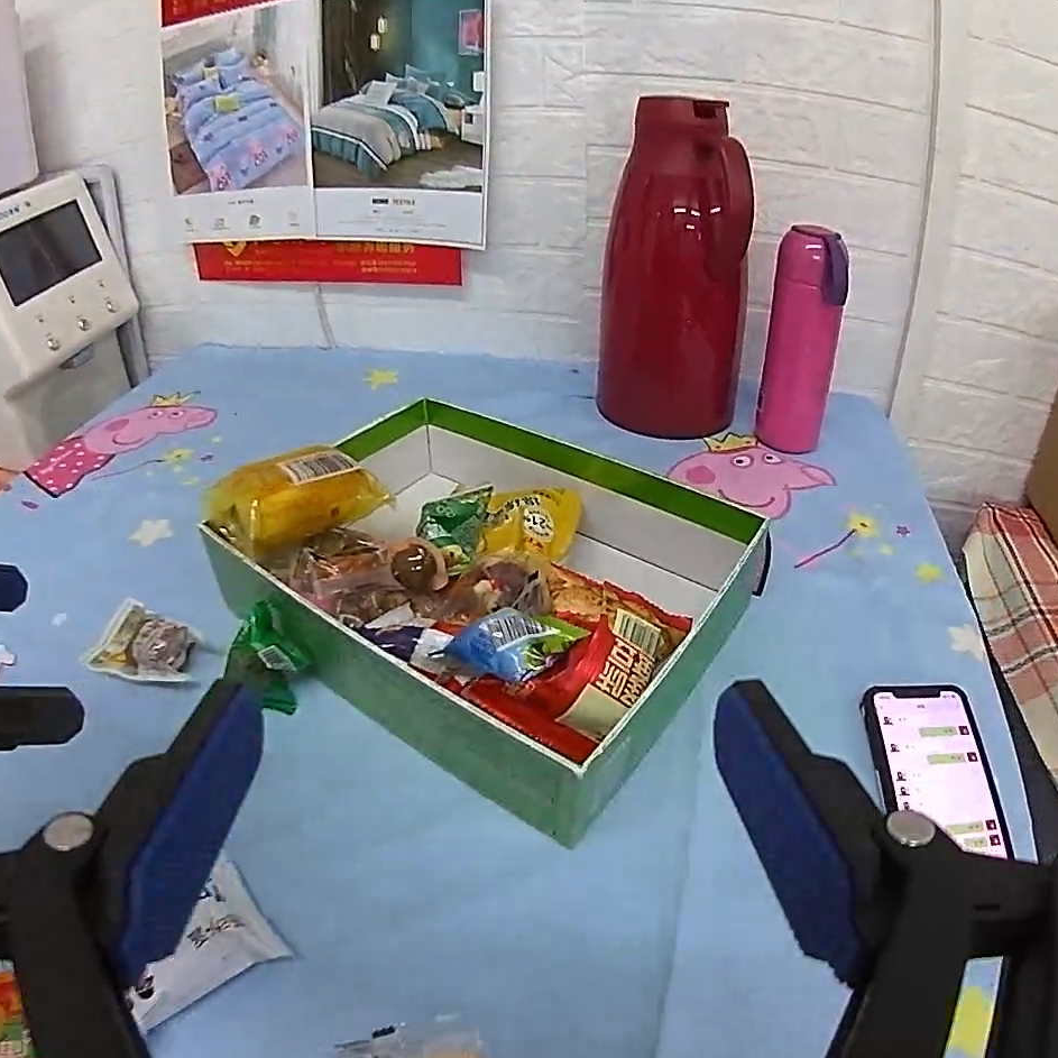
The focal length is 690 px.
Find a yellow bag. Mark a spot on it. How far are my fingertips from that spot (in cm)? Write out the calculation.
Where the fingertips would meet: at (489, 697), depth ≈ 12.9 cm
Yellow bag: at (275, 503), depth ≈ 38.7 cm
Forward = object depth − fingertip depth = 38.7 − 12.9 = 25.8 cm
Right of the fingertips ≈ -12.1 cm
Down from the fingertips ≈ -3.9 cm
Straight-line distance = √(forward² + right² + down²) = √(25.8² + (-12.1)² + (-3.9)²) = 28.8 cm
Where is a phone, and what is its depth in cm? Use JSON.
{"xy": [922, 730], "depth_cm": 31.4}
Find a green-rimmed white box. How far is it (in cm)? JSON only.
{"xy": [692, 553], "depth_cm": 43.2}
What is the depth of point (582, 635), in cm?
31.1
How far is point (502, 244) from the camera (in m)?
0.694
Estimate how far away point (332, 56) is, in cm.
59.6
